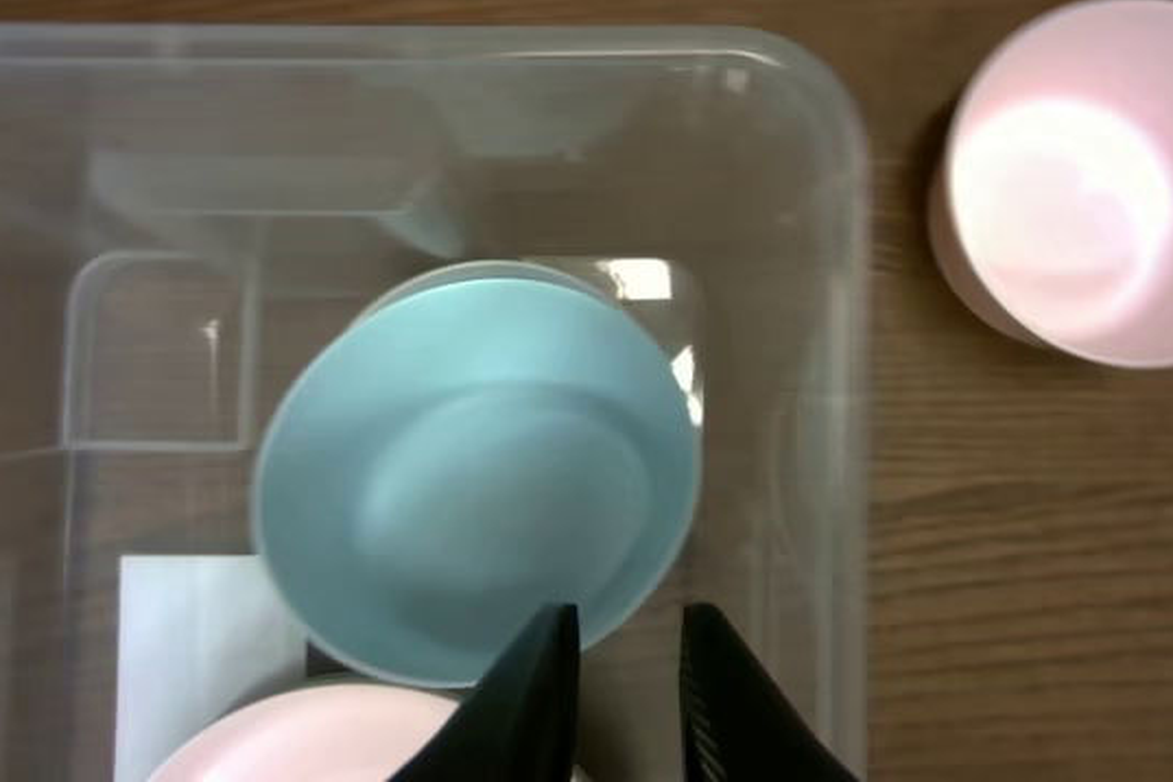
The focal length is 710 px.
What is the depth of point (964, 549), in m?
0.27
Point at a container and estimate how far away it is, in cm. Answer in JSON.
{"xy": [197, 182], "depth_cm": 19.4}
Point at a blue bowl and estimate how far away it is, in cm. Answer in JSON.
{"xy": [479, 468], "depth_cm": 22.5}
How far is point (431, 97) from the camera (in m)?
0.15
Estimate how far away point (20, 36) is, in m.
0.14
